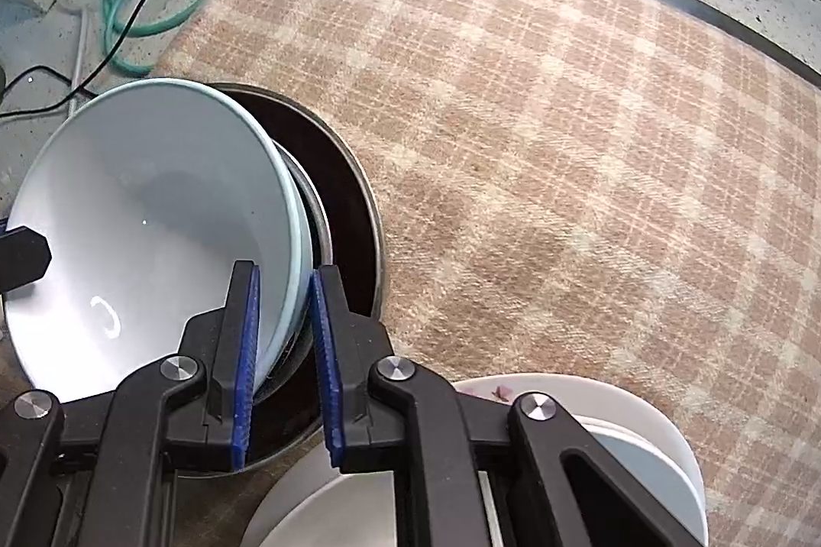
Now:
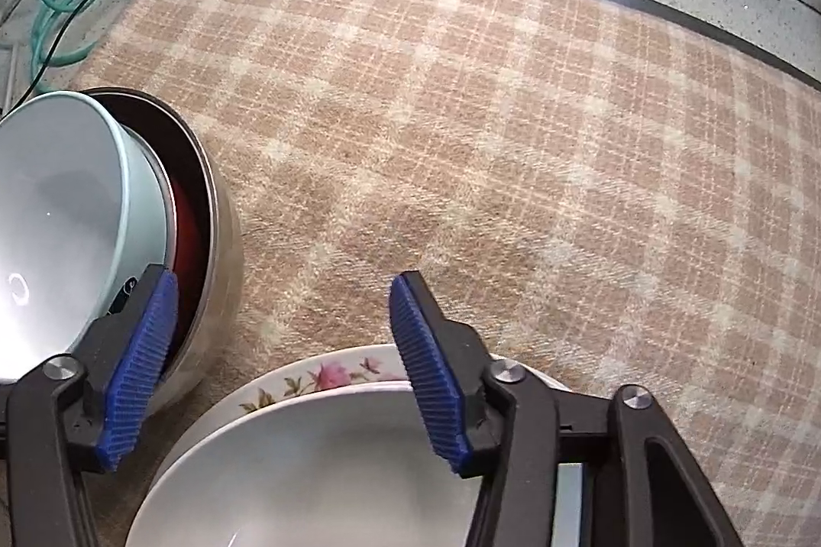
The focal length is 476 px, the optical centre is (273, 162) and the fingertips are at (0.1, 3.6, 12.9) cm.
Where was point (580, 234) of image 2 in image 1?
[686, 267]
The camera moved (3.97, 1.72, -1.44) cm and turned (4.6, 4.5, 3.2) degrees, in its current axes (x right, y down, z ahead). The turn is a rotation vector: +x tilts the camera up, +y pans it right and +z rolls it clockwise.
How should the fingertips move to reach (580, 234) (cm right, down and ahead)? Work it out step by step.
Same point in image 1: (686, 267)
Lens distortion: too large to triangulate
Depth ≈ 16.4 cm
Right of the camera ≈ 12.7 cm
Down from the camera ≈ 3.0 cm
From the fingertips = (right, down, depth) - fingertips = (12.7, 3.0, 16.4) - (0.1, 3.6, 12.9) = (12.6, -0.6, 3.5) cm
If I closed now, would that point be between the fingertips? no
